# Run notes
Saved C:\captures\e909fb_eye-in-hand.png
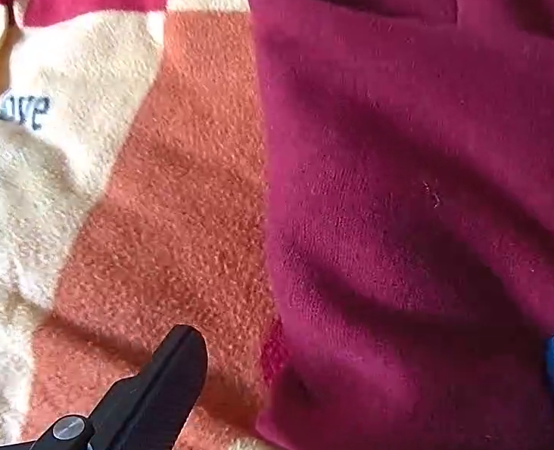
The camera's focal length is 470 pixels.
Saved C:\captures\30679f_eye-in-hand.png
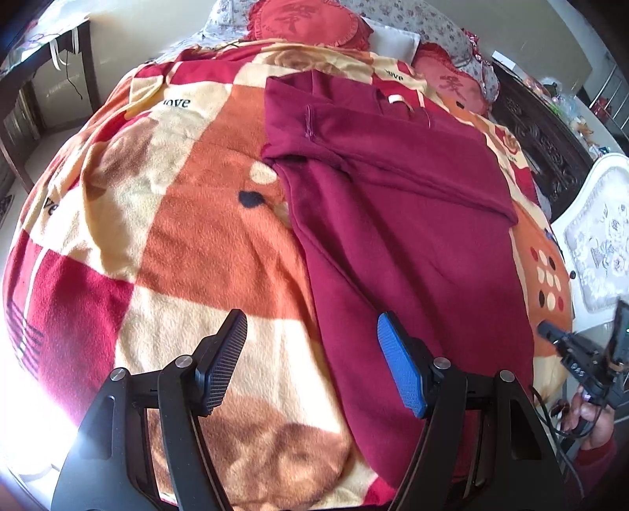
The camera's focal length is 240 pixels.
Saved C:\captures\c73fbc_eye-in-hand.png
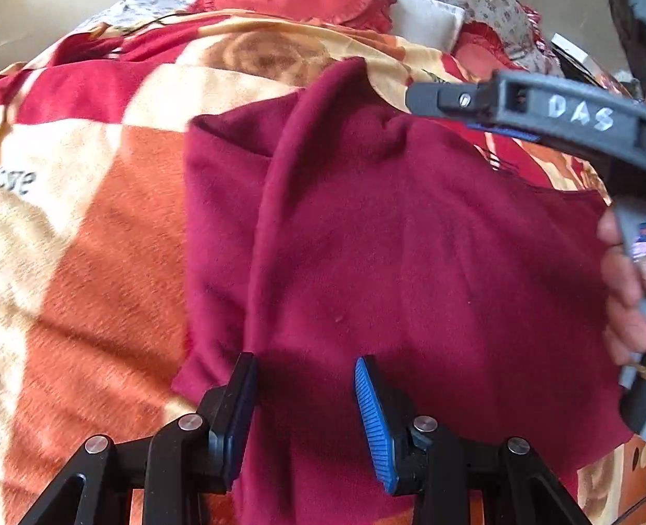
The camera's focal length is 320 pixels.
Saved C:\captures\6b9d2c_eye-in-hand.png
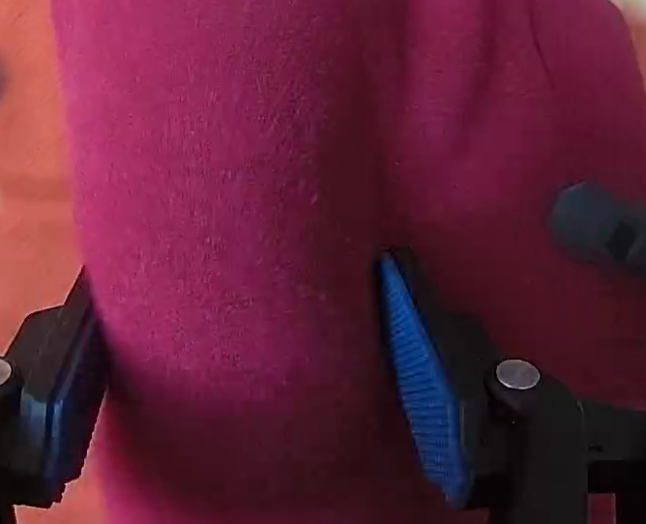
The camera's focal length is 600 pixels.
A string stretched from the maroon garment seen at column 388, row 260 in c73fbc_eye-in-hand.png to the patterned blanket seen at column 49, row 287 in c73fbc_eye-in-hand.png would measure 16.4 cm.
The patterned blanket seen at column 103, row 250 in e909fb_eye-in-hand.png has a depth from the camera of 15.5 cm.
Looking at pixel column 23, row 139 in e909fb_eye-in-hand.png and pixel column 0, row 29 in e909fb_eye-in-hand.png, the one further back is pixel column 0, row 29 in e909fb_eye-in-hand.png.
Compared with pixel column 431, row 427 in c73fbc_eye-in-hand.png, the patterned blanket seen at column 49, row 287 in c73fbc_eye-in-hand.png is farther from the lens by 4.1 cm.
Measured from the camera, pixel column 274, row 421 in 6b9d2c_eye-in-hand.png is 10.4 cm away.
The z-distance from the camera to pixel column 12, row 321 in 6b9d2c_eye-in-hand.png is 16.3 cm.
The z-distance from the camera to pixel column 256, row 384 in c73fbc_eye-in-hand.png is 10.4 cm.
